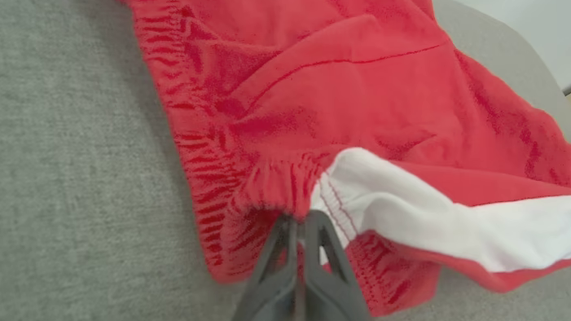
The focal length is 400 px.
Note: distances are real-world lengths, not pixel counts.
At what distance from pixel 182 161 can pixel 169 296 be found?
0.04 meters

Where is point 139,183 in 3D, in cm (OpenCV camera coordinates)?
(-4.2, 0.7, 11.5)

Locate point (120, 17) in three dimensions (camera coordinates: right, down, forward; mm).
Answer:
(-58, -50, 144)

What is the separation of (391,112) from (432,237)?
0.291 ft

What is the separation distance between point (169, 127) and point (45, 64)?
39mm

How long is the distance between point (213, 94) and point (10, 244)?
2.99 inches

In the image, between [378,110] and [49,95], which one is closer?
[49,95]

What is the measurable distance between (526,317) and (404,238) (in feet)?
0.44

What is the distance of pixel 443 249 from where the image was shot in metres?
0.12

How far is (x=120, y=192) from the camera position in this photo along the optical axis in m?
0.11

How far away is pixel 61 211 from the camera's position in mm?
100

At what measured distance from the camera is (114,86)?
12.7 cm

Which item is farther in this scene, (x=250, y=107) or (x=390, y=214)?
(x=250, y=107)

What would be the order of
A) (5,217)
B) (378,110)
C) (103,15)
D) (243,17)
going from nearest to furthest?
(5,217) < (103,15) < (243,17) < (378,110)

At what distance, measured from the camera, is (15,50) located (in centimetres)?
11.5

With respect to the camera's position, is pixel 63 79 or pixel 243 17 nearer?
pixel 63 79

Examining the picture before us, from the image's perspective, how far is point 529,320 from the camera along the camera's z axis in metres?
0.20

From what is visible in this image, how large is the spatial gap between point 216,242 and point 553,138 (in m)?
0.23

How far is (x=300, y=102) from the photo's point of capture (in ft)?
0.49

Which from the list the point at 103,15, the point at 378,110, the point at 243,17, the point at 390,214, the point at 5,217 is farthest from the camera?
the point at 378,110

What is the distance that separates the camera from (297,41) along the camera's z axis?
0.560ft

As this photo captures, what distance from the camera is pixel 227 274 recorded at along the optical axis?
113mm

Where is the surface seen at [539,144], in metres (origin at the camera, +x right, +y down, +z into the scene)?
(0.161, -0.010, 0.247)
